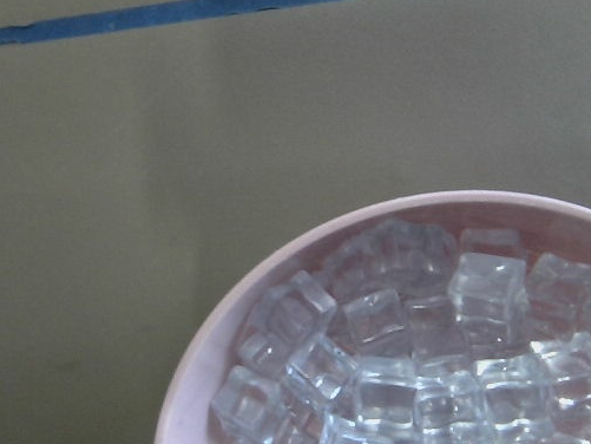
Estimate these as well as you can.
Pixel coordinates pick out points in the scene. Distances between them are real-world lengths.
* **the spot at [45, 309] ↔ the spot at [487, 328] distance:** 22.3 centimetres
* **the spot at [182, 167] depth:** 27.4 centimetres
* **3D distance between the spot at [182, 167] and the spot at [79, 422]:** 14.9 centimetres
* **distance camera to the spot at [487, 328]:** 19.9 centimetres
* **viewer distance to the spot at [582, 260]:** 20.2 centimetres
* **straight-line distance the spot at [582, 260] to the spot at [282, 172]:** 13.6 centimetres
* **viewer distance to the spot at [45, 309]:** 29.0 centimetres
